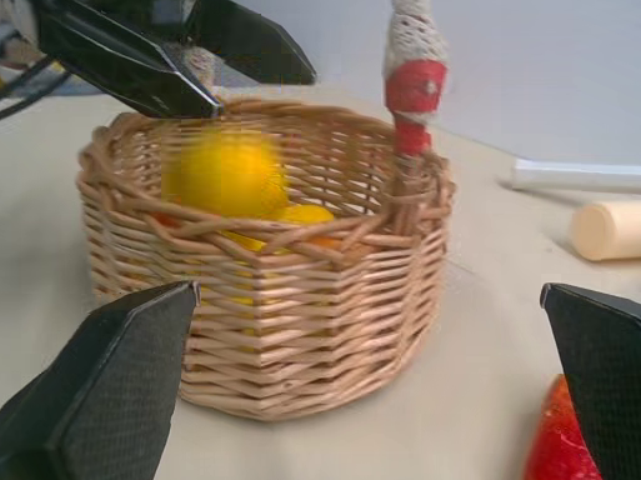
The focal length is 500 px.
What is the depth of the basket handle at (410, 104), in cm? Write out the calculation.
Real size ≈ 1.8 cm
Endpoints: (386, 104), (437, 104)
Size in pixels = 437 − 386 = 51 px
Depth = focal length × real size / size in pixels = 500 × 1.8 / 51 = 17.6 cm
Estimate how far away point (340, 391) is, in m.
0.22
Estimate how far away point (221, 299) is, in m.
0.19
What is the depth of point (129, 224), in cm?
18.7
